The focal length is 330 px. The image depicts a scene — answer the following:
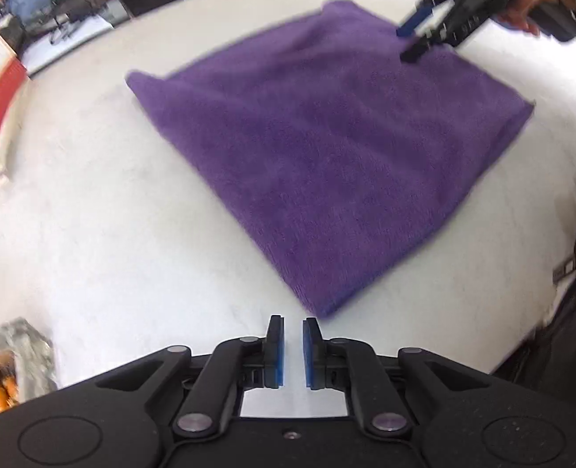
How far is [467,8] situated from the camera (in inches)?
8.50

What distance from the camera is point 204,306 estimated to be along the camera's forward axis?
19.2cm

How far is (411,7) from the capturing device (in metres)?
0.407

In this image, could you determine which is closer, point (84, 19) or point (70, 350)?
point (70, 350)

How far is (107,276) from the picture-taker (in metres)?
0.208

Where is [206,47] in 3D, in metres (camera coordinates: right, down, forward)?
(-0.103, -0.236, 0.360)

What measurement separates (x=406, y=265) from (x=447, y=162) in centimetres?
9.7

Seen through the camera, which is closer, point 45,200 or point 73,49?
point 45,200

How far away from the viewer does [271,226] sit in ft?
0.701

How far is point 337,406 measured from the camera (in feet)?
0.516

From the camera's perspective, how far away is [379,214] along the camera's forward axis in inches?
8.32

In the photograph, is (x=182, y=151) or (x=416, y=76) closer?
(x=182, y=151)

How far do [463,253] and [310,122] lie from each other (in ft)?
0.514

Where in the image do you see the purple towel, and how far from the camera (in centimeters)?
(321,139), 24.9 centimeters

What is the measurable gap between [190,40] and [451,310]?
0.435 meters

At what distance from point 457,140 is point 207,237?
21.3 cm

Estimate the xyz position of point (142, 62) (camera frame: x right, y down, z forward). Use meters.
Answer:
(-0.192, -0.228, 0.362)

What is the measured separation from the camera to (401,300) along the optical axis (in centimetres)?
18.5
